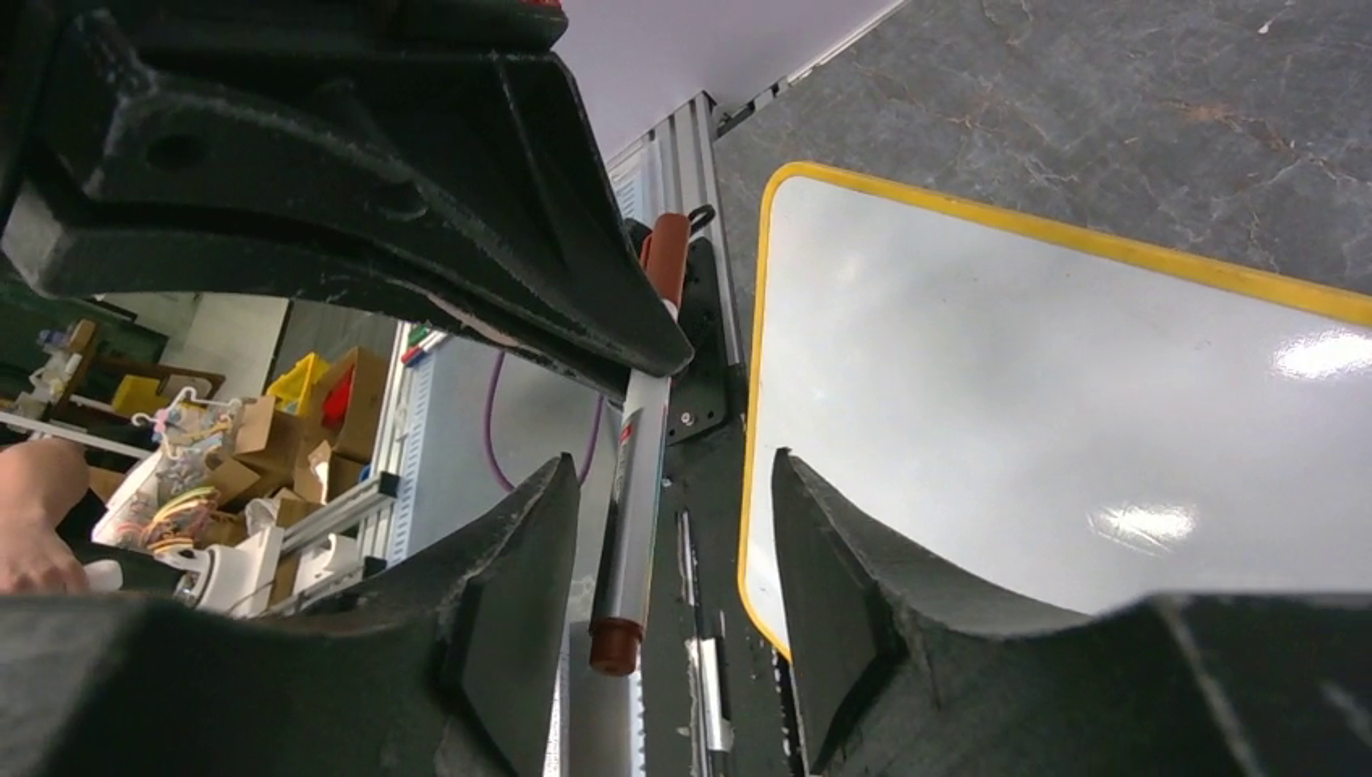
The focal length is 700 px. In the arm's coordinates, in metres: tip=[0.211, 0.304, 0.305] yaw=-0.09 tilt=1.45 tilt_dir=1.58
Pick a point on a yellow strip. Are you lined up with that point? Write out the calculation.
Yellow strip: pixel (1303, 295)
Spot straight below the gripper: (1041, 658)
Error right in the picture ≈ 0.123 m
Error up in the picture ≈ 0.043 m
Picture right, in the arm's axes = (cos(yaw), sin(yaw)) = (cos(-0.09), sin(-0.09)) = (0.996, -0.090)
Picture up, in the arm's axes = (-sin(yaw), cos(yaw)) = (0.090, 0.996)
Move = error right × picture right + error up × picture up = 0.123 × (0.996, -0.090) + 0.043 × (0.090, 0.996) = (0.126, 0.032) m
Goal = tip + move = (0.211, 0.304) + (0.126, 0.032) = (0.337, 0.336) m
Length of the move = √(0.126² + 0.032²) = 0.130 m
Lined up (within 0.02 m)? 0.130 ≥ 0.02, so no
